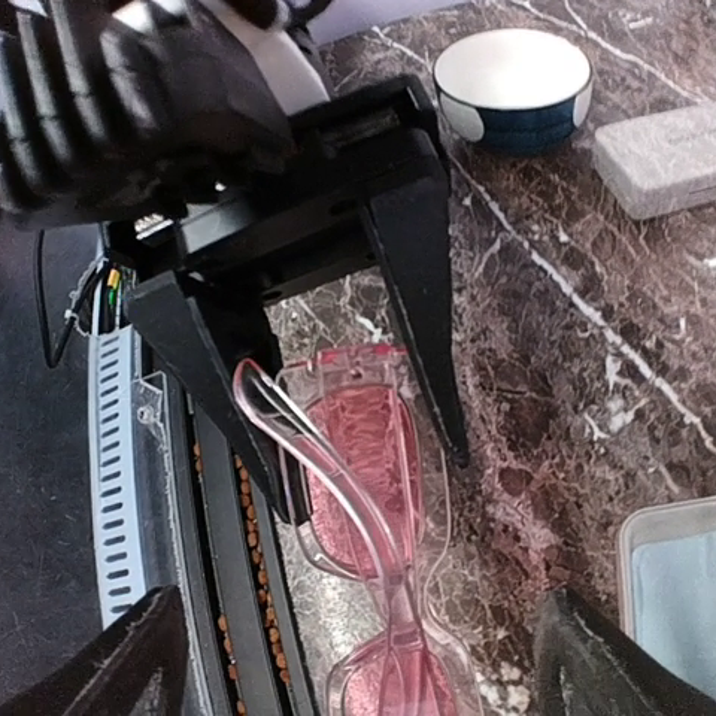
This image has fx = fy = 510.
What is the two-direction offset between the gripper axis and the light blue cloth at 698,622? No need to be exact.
160 millimeters to the right and 104 millimeters down
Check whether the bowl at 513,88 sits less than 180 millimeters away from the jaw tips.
Nope
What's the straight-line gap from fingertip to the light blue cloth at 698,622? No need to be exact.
198 millimeters
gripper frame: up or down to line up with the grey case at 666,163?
Up
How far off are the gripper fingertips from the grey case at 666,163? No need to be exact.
316 millimeters
